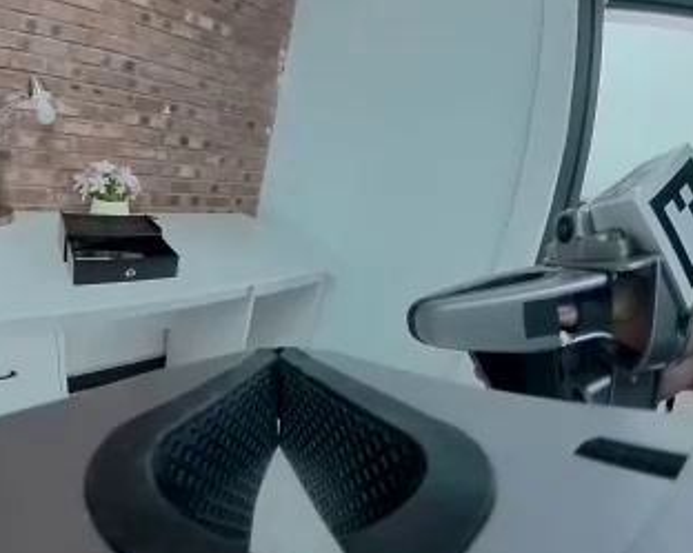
From where the picture was taken, point (287, 267) is about 1.036 m away.
The z-distance from the camera to point (249, 263) is 0.980 m.
The camera sees point (236, 283) at a depth of 0.832 m.
Checking point (185, 41) against point (320, 61), the farther from the camera turns out to be point (320, 61).
Seen from the camera, point (109, 121) lies at a depth of 0.839 m.
